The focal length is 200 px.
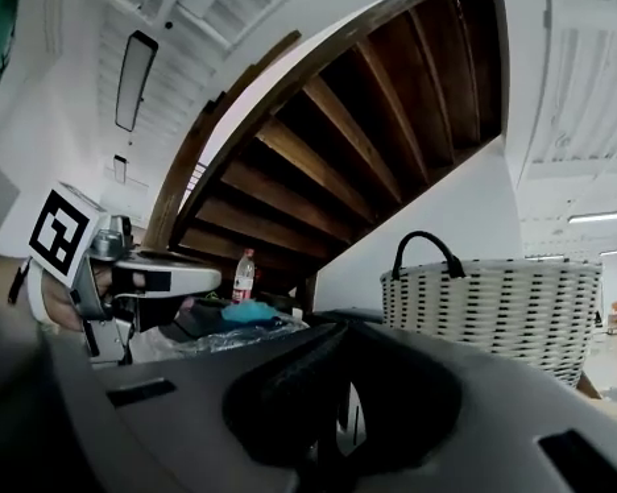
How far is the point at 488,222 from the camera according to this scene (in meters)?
1.069

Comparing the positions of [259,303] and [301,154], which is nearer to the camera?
[259,303]

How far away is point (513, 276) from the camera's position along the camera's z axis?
0.519ft

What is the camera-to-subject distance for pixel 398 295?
32.7cm

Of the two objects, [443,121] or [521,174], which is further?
[521,174]

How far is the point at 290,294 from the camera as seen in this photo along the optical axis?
2193 mm

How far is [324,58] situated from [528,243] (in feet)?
11.996

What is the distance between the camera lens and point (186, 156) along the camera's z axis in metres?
1.209

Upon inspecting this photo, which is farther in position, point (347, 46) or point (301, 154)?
point (301, 154)

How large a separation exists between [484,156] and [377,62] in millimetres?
1208

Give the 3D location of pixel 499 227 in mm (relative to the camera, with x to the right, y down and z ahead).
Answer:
(1348, -111, 1018)

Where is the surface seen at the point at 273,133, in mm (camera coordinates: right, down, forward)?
(-177, -512, 845)

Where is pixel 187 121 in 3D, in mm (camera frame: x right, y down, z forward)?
(-1339, -1262, 1793)

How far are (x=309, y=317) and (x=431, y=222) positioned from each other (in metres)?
1.161

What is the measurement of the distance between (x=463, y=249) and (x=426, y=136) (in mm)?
869

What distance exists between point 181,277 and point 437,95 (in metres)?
1.290

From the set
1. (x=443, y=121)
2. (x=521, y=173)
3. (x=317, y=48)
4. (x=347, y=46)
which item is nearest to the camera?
(x=347, y=46)

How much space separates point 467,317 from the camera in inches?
7.80

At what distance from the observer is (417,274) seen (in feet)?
0.924

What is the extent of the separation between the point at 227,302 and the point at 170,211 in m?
0.782

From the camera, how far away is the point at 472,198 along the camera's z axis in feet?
3.784

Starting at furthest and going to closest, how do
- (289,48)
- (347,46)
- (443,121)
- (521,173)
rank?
(521,173), (443,121), (289,48), (347,46)

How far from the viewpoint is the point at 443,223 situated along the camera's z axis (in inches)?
50.50
